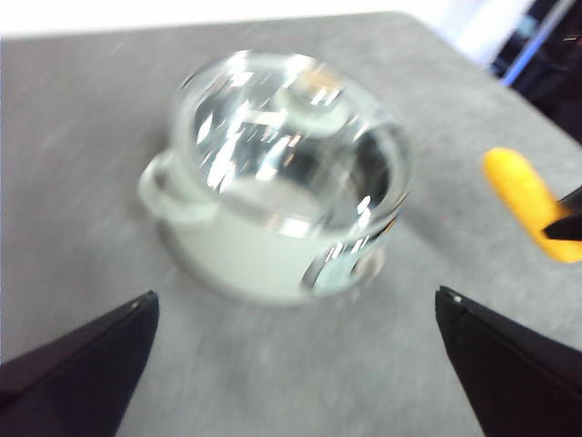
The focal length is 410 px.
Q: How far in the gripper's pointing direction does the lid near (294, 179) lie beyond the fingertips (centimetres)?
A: 39.3 centimetres
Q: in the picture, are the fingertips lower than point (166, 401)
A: No
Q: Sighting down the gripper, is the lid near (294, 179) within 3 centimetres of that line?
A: No
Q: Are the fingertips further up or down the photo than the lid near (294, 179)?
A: Down
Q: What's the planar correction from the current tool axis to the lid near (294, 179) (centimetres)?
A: Left: 0.5 centimetres, then down: 6.5 centimetres
